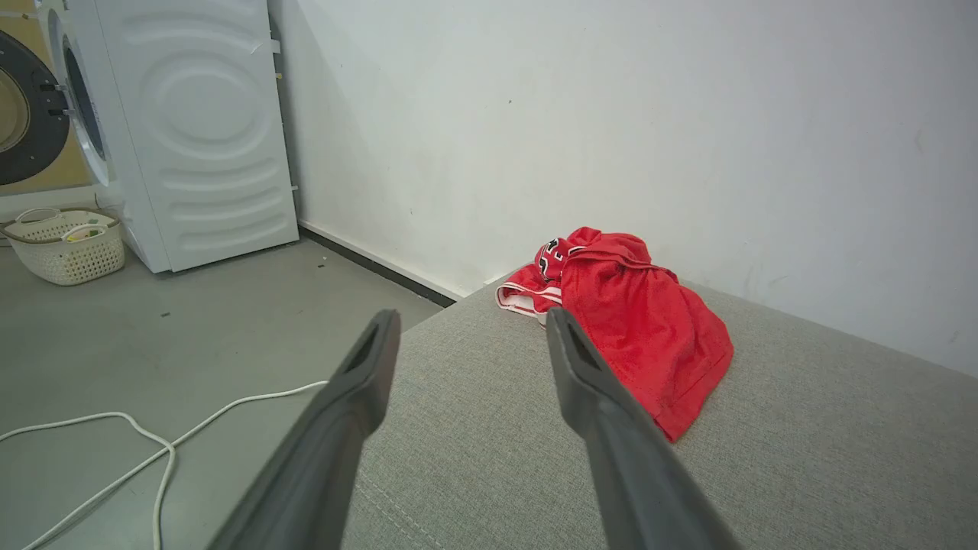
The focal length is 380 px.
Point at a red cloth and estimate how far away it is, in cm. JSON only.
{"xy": [657, 333], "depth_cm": 35.1}
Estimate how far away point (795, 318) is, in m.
0.44
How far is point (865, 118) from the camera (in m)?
0.47
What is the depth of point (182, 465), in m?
0.63
